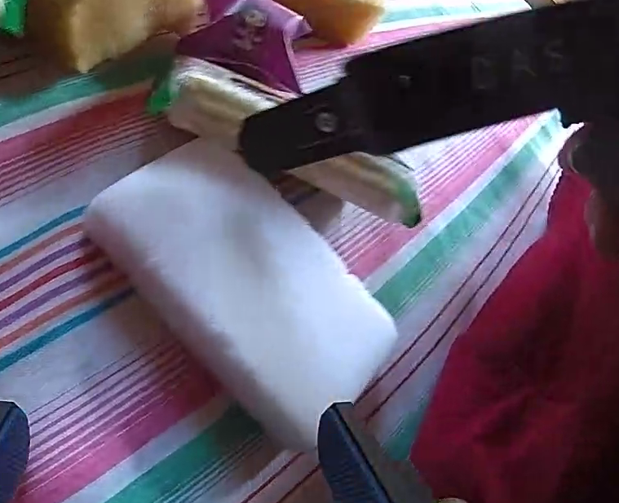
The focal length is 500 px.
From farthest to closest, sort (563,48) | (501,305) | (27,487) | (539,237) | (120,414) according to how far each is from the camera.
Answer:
1. (539,237)
2. (501,305)
3. (120,414)
4. (27,487)
5. (563,48)

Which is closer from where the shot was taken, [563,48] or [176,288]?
[563,48]

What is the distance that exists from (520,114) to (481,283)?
6.25 inches

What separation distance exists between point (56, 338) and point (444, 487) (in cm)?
13.4

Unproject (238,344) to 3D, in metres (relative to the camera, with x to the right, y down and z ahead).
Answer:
(-0.020, 0.026, 0.139)

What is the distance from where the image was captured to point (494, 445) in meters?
0.164

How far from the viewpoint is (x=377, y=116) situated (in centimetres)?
10.8

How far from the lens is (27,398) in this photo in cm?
11.6

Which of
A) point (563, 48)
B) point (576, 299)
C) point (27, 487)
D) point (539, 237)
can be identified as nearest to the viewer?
point (563, 48)

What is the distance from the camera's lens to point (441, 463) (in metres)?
0.160

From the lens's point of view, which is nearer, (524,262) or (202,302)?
(202,302)

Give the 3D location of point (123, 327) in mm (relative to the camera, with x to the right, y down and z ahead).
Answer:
(-55, 23, 140)

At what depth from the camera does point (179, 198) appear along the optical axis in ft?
0.488

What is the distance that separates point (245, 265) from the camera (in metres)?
0.150

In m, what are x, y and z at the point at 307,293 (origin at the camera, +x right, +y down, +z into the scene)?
(-0.001, 0.013, 0.157)

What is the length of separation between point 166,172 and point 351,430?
96 millimetres

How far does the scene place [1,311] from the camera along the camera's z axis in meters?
0.122

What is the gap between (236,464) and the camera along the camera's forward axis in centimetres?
14.0

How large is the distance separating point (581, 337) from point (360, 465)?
5.63 inches

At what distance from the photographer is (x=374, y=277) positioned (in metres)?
0.204

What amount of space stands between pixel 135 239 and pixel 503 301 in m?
0.173

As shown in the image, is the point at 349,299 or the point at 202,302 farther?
the point at 349,299

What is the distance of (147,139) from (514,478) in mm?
179
